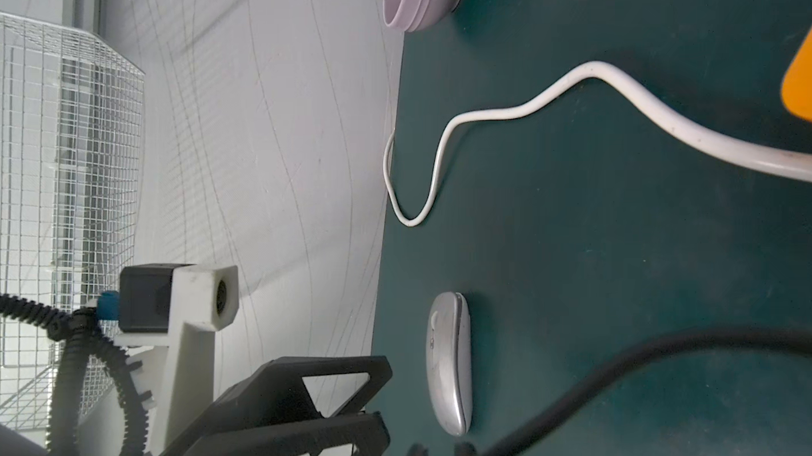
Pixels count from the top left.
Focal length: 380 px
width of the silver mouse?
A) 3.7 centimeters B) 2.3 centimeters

A

